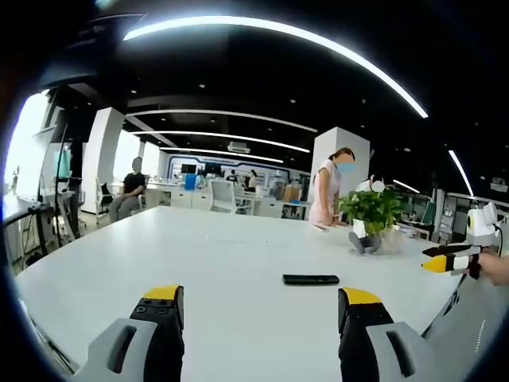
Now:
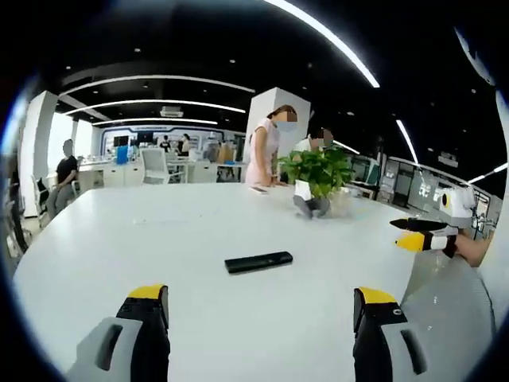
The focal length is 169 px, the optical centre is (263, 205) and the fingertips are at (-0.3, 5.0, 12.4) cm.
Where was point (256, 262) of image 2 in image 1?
[308, 279]
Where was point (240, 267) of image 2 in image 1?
[295, 281]
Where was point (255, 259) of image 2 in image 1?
[308, 277]
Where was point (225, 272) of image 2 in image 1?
[280, 285]
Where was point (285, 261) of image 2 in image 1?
[332, 282]
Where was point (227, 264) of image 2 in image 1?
[284, 277]
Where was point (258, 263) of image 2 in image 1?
[310, 280]
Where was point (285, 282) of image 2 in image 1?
[329, 297]
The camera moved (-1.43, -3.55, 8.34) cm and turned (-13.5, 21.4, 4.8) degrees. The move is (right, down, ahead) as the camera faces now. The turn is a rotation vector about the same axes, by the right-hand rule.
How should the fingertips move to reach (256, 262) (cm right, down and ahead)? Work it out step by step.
Match in image 1: (308, 279)
Lens distortion: too large to triangulate
Depth by eye ≈ 34.0 cm
Right of the camera ≈ -1.5 cm
Down from the camera ≈ 12.1 cm
Offset = (right, down, depth) - fingertips = (-1.5, 12.1, 34.0) - (-0.3, 5.0, 12.4) = (-1.2, 7.1, 21.6) cm
Between the fingers? no
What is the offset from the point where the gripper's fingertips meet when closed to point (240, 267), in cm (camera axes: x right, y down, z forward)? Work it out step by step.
Match in image 1: (295, 281)
Lens distortion: too large to triangulate
Depth by eye ≈ 31.9 cm
Right of the camera ≈ -4.6 cm
Down from the camera ≈ 12.5 cm
Offset = (right, down, depth) - fingertips = (-4.6, 12.5, 31.9) - (-0.3, 5.0, 12.4) = (-4.3, 7.5, 19.5) cm
Between the fingers? no
